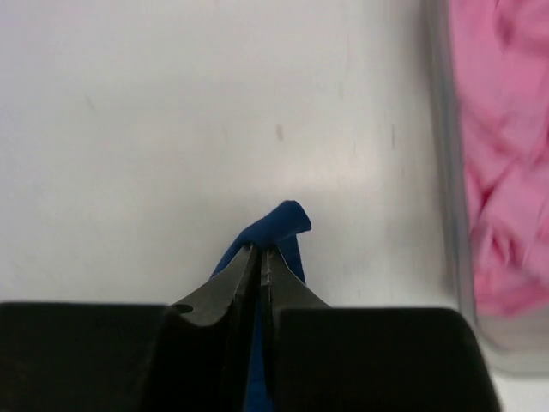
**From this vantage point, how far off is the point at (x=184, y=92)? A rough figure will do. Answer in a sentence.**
Relative to the camera, the point at (x=184, y=92) sits at a depth of 34 centimetres.

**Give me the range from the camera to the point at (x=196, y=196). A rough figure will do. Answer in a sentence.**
The depth of the point at (x=196, y=196) is 34 centimetres.

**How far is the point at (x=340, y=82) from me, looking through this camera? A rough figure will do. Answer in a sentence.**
The point at (x=340, y=82) is at a depth of 32 centimetres.

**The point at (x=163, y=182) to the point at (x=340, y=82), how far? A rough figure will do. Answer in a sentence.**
The point at (x=340, y=82) lies at a distance from the point at (x=163, y=182) of about 20 centimetres.

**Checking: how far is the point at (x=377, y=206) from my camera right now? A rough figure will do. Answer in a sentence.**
The point at (x=377, y=206) sits 33 centimetres from the camera.

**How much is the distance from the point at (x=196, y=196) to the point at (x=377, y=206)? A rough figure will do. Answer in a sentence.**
The Euclidean distance from the point at (x=196, y=196) to the point at (x=377, y=206) measures 18 centimetres.

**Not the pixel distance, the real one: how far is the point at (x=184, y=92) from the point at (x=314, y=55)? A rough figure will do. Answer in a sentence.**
As the crow flies, the point at (x=184, y=92) to the point at (x=314, y=55) is 13 centimetres.

